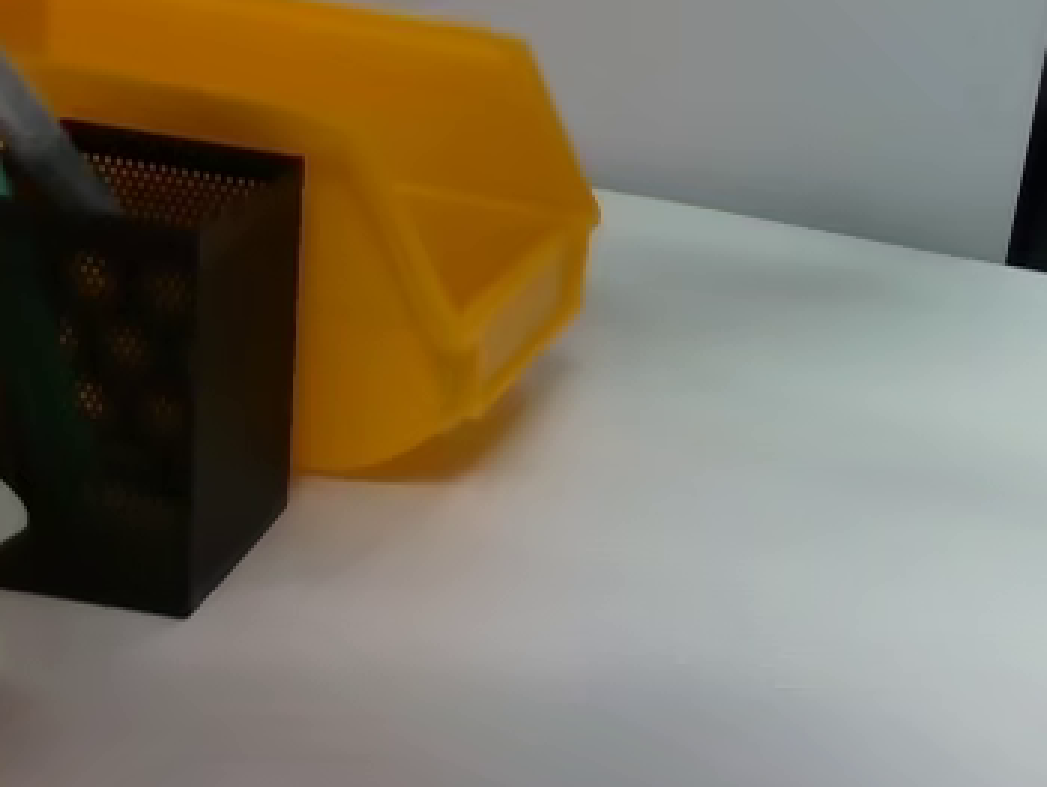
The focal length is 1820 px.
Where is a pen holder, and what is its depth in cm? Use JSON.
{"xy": [109, 354], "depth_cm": 45.6}
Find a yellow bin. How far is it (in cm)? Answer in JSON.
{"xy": [450, 196], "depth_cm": 64.4}
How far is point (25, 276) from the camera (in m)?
0.449
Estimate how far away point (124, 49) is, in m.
0.652
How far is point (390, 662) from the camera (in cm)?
47.1
